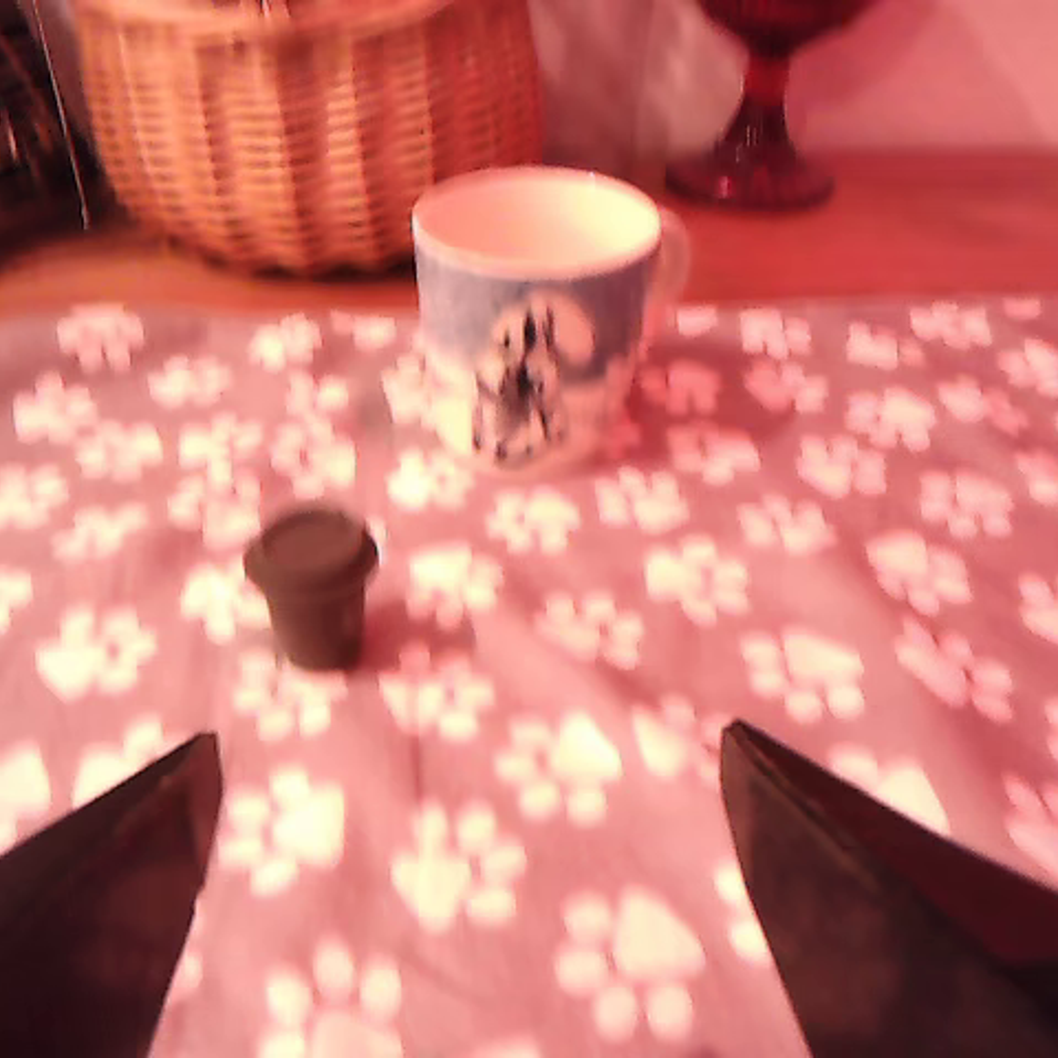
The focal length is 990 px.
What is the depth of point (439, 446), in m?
0.372
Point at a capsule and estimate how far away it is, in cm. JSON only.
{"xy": [311, 583], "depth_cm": 25.6}
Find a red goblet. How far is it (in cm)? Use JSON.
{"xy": [768, 135], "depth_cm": 54.7}
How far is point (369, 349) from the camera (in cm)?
42.3
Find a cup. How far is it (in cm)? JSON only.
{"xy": [541, 309], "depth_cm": 31.2}
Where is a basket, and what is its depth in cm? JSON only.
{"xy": [296, 122], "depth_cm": 42.3}
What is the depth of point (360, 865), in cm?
23.8
